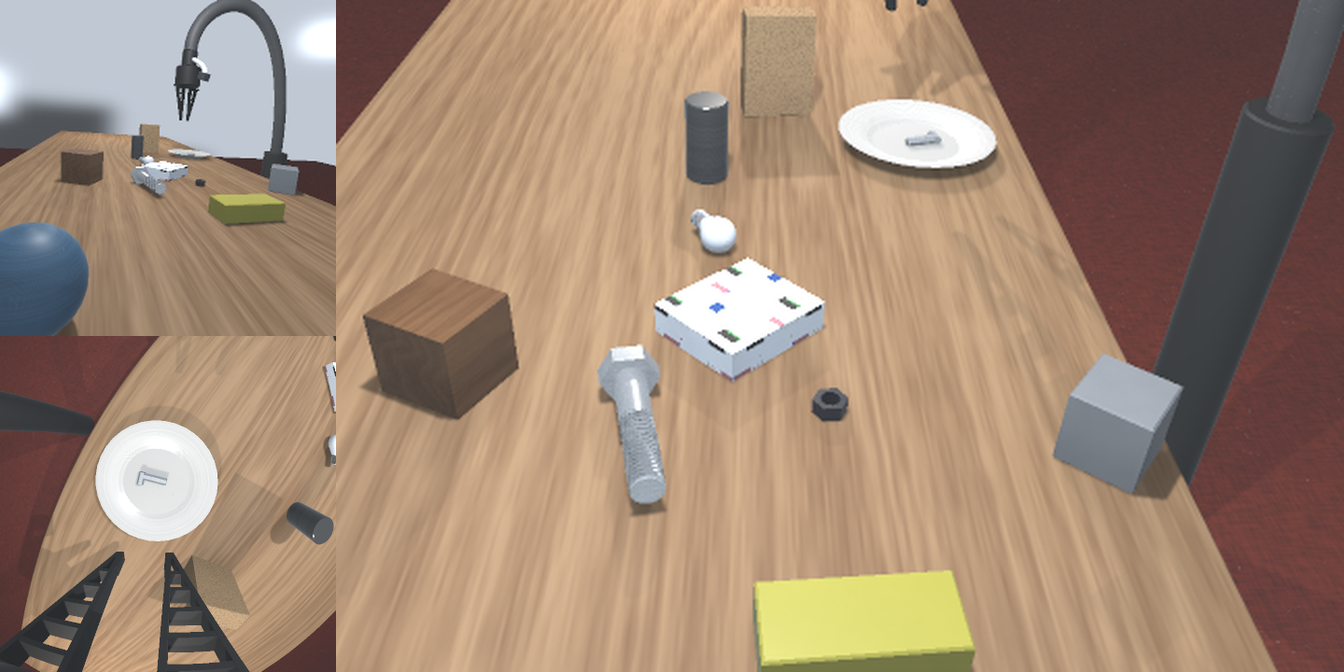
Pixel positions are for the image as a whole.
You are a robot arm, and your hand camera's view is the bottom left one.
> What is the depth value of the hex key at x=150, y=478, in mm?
Around 235mm.
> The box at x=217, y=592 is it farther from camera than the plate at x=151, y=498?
no
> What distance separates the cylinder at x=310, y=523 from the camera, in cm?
The cylinder at x=310, y=523 sits about 19.8cm away.
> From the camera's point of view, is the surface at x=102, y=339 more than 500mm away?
yes
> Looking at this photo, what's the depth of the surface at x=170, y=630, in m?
Close to 0.321m.
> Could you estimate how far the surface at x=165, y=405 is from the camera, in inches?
It's about 8.7in away.
